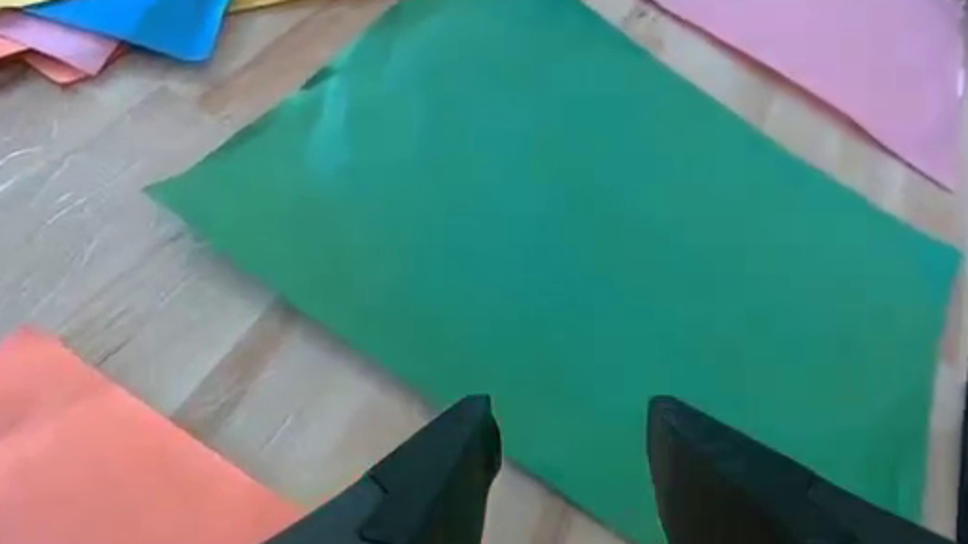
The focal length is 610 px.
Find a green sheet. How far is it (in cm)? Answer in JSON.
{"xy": [599, 255], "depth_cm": 25.9}
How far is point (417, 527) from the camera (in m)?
0.061
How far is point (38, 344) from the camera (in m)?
0.180
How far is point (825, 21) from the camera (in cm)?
40.4
